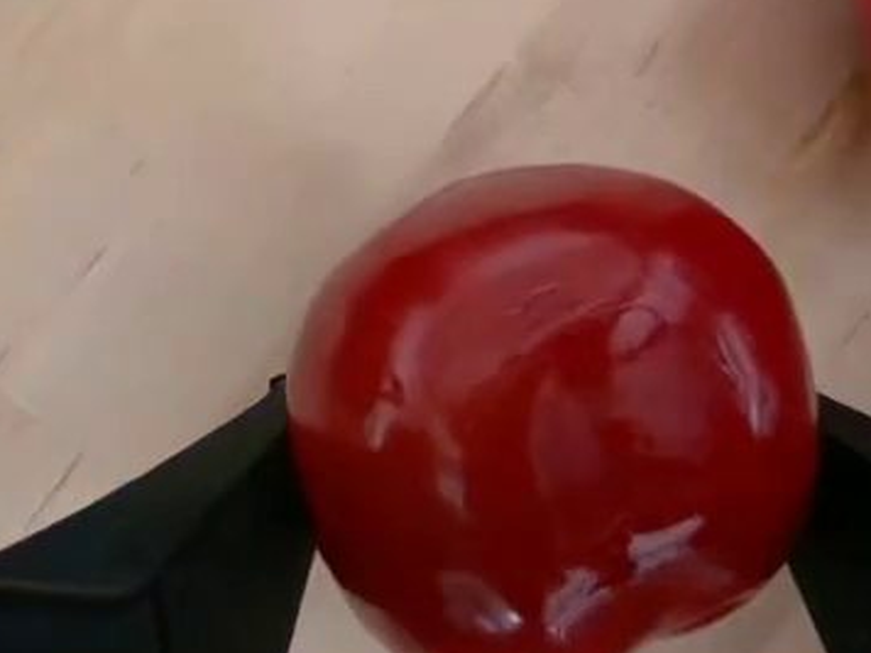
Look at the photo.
How much is the width of the glossy red apple seen at column 556, row 436 in inches? Answer: 2.1 in
What distance separates the glossy red apple seen at column 556, row 436 from the camera in inches? Answer: 2.9 in
